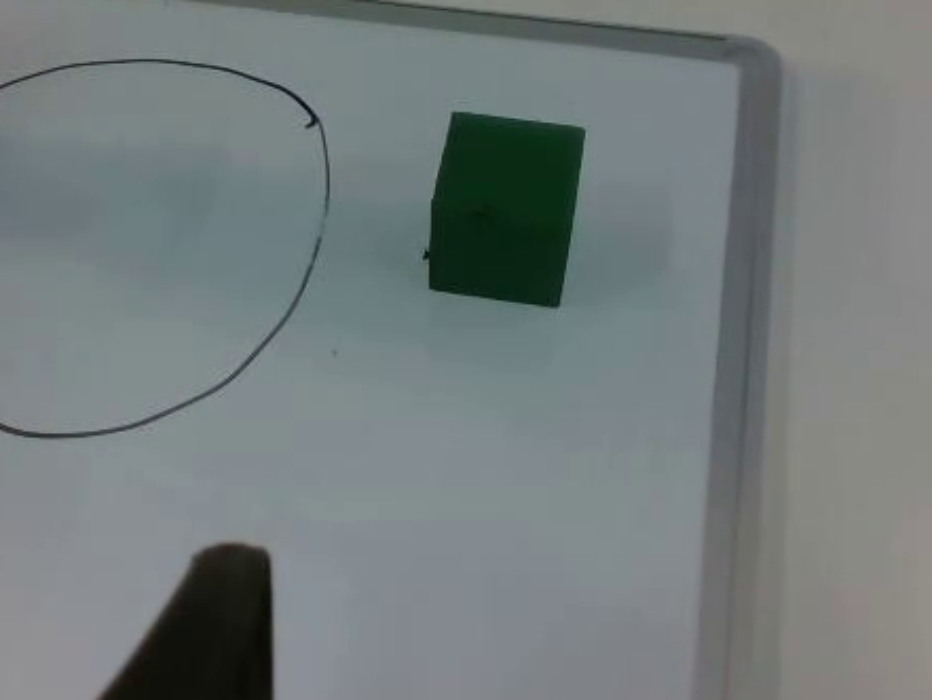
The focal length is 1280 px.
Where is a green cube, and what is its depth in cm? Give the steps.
Location: (504, 206)
Edge pixels: (490, 296), (515, 120)
Size in pixels = sqrt((515 - 490)**2 + (296 - 120)**2) = 178 px
Physical size ~ 6.5 cm
Distance = focal length * physical size / size in pixels = 1280 * 6.5 / 178 = 46.7 cm
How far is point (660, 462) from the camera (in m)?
0.431
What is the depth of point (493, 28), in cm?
58.6
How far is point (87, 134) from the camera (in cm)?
55.5
